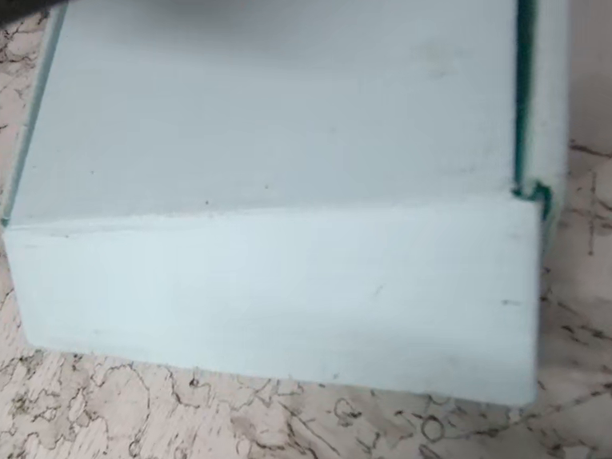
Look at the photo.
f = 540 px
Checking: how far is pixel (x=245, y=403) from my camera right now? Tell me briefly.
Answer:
Looks like 15.5 centimeters.
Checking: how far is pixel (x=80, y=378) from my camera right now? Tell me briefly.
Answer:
Looks like 18.1 centimeters.
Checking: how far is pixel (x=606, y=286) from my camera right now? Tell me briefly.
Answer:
Looks like 13.4 centimeters.
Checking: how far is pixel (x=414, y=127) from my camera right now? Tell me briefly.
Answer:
Looks like 11.7 centimeters.
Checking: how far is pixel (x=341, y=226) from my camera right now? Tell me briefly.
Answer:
Looks like 11.6 centimeters.
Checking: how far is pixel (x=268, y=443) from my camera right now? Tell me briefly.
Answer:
Looks like 14.9 centimeters.
